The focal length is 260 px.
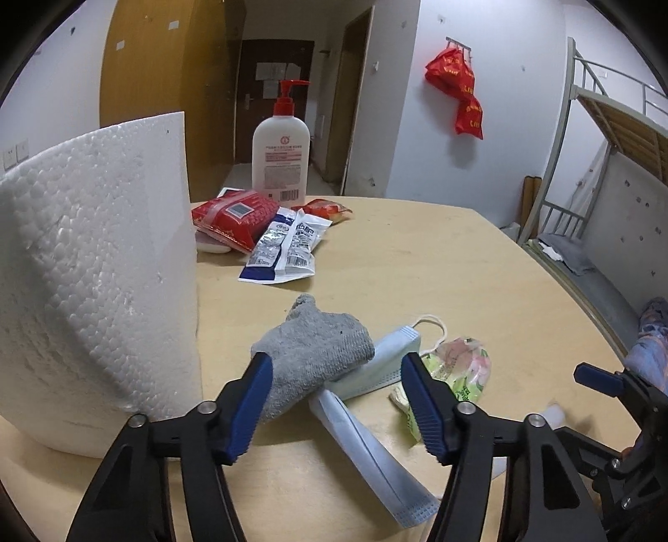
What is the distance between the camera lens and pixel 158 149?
9.0cm

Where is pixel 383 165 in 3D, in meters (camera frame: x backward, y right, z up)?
(-1.527, 0.317, 0.825)

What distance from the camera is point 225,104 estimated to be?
2.188m

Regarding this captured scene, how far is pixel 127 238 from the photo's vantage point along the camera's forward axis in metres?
0.068

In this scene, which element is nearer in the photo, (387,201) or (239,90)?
(387,201)

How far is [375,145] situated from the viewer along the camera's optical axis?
62.21 inches

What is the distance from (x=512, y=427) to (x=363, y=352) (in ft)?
0.255

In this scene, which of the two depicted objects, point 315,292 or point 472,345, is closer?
point 472,345

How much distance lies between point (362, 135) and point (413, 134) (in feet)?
2.009

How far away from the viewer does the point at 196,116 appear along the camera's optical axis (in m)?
1.290

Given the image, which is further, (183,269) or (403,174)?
(403,174)

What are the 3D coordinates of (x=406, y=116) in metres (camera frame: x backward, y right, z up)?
(-1.214, 0.418, 1.027)

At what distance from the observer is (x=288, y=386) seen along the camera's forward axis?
11.5 cm

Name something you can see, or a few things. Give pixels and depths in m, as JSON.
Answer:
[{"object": "grey sock", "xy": [311, 355], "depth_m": 0.124}]

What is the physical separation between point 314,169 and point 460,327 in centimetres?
361.8

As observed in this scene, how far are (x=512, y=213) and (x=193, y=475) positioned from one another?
2575mm

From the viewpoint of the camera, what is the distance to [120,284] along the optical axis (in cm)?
6.2

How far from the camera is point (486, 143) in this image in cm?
138.9
